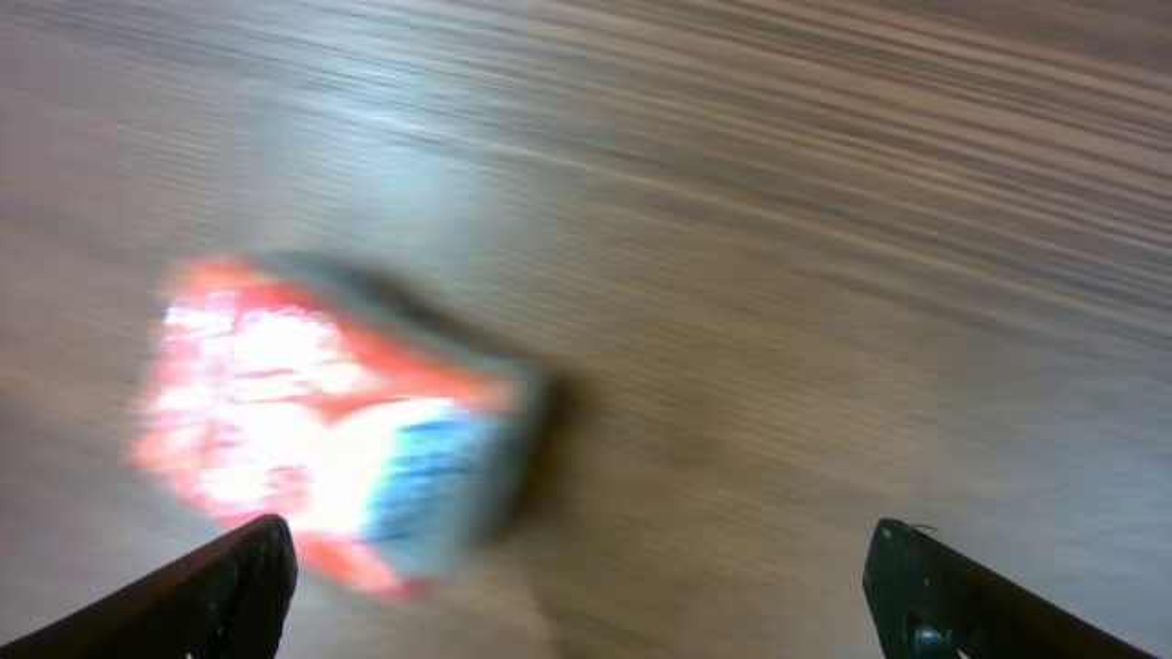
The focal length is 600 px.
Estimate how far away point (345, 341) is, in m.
0.136
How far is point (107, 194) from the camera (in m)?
0.145
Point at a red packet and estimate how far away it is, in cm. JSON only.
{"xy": [336, 420], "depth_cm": 14.0}
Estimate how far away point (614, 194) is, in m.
0.124
